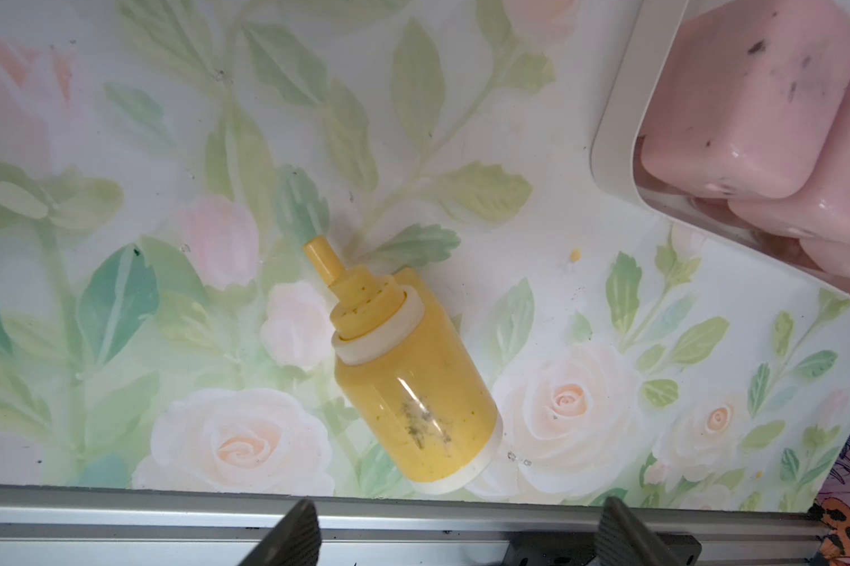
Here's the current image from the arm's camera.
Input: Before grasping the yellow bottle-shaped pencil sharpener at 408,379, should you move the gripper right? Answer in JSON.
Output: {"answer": false}
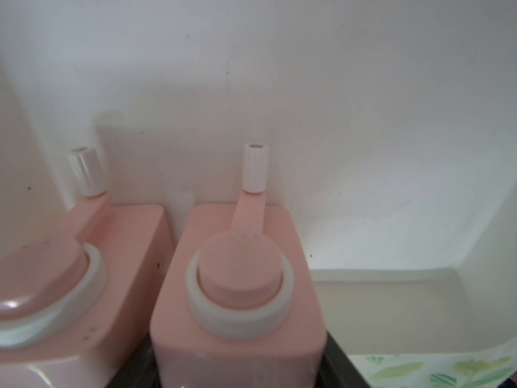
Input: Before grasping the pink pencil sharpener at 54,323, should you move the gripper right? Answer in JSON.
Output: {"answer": false}
